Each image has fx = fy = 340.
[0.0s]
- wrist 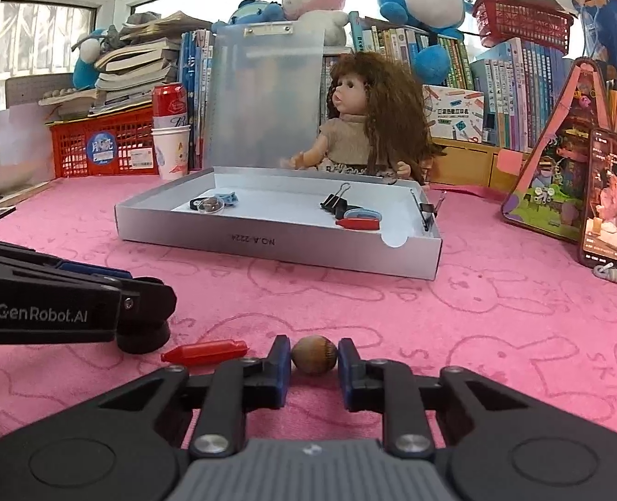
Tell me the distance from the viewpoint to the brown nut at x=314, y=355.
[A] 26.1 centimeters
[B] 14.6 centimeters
B

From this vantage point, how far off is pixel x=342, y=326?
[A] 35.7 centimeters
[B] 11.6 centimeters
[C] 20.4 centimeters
C

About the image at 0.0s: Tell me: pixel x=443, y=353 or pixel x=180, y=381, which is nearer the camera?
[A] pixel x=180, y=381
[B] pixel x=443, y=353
A

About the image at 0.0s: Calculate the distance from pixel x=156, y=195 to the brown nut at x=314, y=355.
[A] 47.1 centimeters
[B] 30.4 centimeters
B

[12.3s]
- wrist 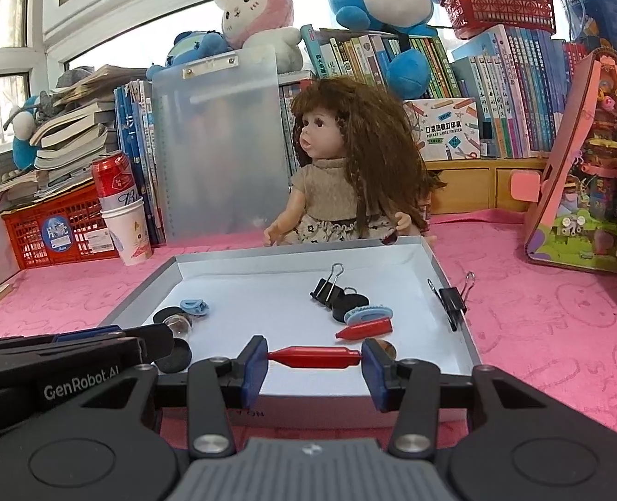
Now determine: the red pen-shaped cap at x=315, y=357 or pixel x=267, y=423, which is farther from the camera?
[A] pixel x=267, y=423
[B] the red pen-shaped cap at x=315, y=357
A

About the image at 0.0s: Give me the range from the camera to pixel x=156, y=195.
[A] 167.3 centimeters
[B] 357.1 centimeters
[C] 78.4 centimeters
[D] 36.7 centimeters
D

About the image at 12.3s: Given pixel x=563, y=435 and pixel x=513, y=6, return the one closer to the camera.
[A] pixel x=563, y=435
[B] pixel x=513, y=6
A

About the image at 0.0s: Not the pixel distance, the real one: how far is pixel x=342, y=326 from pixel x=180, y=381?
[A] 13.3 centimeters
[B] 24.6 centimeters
A

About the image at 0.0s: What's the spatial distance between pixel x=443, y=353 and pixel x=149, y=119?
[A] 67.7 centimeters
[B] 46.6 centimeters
A

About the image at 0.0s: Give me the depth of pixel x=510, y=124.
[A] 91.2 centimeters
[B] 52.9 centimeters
B

